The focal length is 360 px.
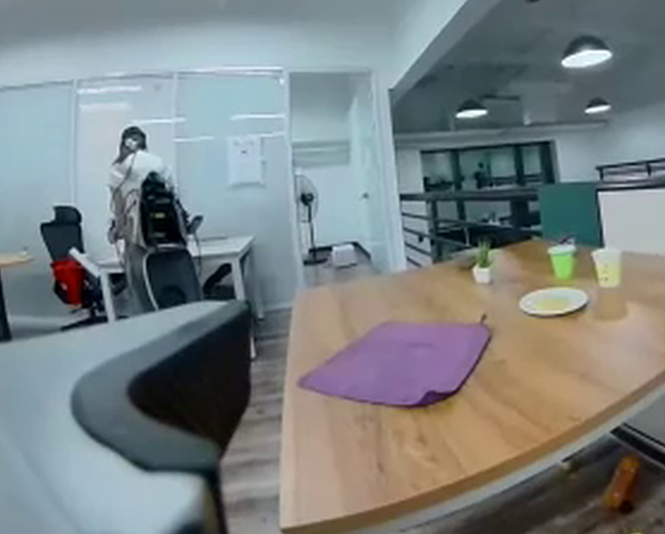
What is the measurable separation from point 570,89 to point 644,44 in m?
1.300

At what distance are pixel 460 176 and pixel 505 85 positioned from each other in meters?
1.584

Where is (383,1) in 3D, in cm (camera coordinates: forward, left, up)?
(318.6, -38.8, 281.7)

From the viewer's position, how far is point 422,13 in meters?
2.336

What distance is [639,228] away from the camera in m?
0.819

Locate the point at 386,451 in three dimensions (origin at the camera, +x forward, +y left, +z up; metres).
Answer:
(0.465, -0.055, -0.233)

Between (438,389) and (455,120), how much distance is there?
5.002m

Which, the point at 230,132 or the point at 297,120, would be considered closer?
the point at 230,132

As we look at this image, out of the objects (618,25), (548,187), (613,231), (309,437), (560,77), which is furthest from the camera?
(560,77)

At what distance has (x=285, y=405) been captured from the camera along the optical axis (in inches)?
24.44

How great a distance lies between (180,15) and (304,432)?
13.358ft

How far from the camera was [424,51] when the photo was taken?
2464mm

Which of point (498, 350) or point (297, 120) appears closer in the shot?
point (498, 350)

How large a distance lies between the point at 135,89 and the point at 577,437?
4216 millimetres

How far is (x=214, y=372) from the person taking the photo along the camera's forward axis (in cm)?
11.1

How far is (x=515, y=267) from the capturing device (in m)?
1.085

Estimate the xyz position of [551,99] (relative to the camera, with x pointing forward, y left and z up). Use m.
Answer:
(4.106, -3.091, 2.301)

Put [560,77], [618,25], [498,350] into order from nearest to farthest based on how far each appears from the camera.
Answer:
1. [498,350]
2. [618,25]
3. [560,77]

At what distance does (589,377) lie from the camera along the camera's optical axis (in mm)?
457

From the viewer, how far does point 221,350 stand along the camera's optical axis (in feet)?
0.372

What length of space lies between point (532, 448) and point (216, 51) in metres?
3.971

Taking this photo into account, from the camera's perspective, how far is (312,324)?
38.47 inches

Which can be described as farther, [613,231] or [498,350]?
[613,231]
